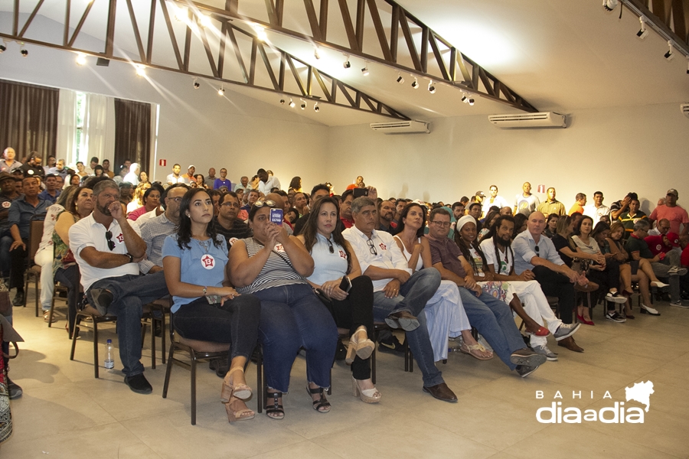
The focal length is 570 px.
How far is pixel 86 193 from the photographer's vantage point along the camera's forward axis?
4105 millimetres

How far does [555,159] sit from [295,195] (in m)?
7.29

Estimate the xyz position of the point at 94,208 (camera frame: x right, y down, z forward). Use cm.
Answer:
(-153, -13, 351)

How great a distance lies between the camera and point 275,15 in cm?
697

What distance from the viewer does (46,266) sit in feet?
15.1

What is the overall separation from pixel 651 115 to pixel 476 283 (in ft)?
26.9

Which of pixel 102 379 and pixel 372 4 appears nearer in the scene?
pixel 102 379

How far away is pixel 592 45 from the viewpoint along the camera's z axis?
8141 mm

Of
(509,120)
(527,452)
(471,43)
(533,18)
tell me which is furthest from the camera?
(509,120)

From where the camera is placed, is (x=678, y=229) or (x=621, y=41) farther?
(x=678, y=229)

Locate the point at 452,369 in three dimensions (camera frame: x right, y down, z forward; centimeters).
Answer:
(75, 97, 396)

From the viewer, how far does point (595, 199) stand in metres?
10.9

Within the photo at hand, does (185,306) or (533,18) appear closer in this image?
(185,306)

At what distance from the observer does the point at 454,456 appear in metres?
2.56

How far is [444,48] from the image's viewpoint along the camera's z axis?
31.8 feet

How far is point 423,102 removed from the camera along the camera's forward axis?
42.4ft

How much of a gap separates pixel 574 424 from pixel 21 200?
201 inches

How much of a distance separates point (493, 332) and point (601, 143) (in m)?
8.61

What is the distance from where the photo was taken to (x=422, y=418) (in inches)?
118

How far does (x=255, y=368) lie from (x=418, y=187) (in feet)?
36.6

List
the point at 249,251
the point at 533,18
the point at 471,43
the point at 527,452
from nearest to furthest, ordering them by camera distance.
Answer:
1. the point at 527,452
2. the point at 249,251
3. the point at 533,18
4. the point at 471,43

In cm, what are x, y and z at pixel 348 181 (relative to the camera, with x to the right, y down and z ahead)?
(12, -137, 1633)

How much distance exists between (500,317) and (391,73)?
8325 millimetres
